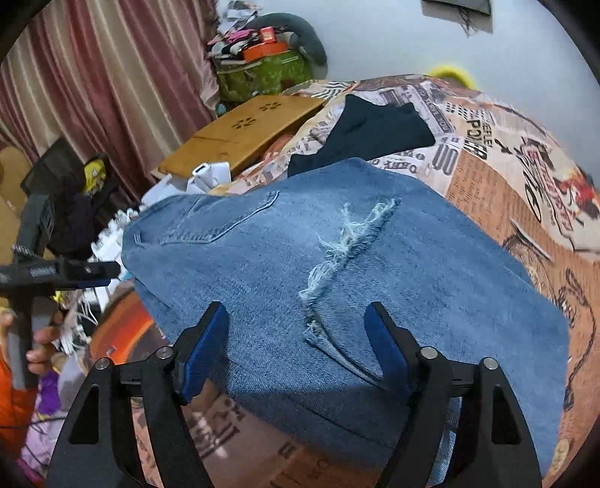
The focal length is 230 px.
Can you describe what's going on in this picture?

A gripper with two black, blue-padded jaws is held over a piece of ripped blue denim on a surface covered with newspaper-print fabric. Behind it are a black cloth, a brownish-yellow panel with paw prints and a pile of assorted belongings, with a striped curtain on the left. At the left edge, a hand is holding another dark device.

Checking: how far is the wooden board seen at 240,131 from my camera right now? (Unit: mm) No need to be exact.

617

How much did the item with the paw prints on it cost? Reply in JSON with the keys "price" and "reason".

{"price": null, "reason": "The photo doesn't show what it cost."}

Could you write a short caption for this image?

A gripper reaches toward torn blue denim on a cluttered, newspaper-print bedspread.

